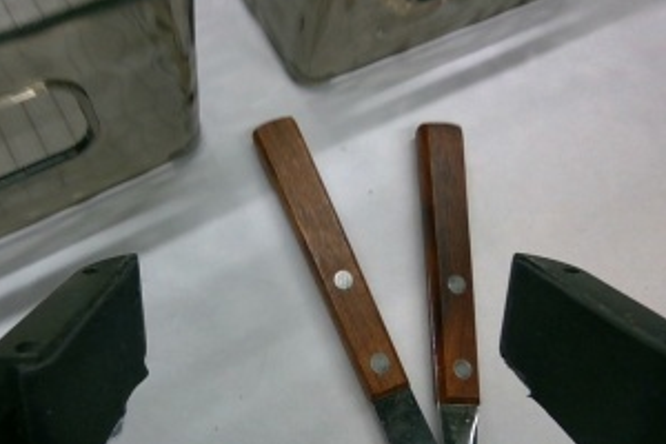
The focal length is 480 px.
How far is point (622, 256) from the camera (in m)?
0.18
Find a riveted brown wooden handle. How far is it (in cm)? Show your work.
Position in the image: (291, 172)
Endpoints: (270, 122), (389, 392)
Apparent span = √((389 - 270)² + (392 - 122)²) = 295 px
Actual span ≈ 9.5 cm
Depth = focal length · actual span / apparent span = 480 · 9.5 / 295 = 15.5 cm
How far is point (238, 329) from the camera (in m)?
0.15
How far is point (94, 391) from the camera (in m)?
0.07
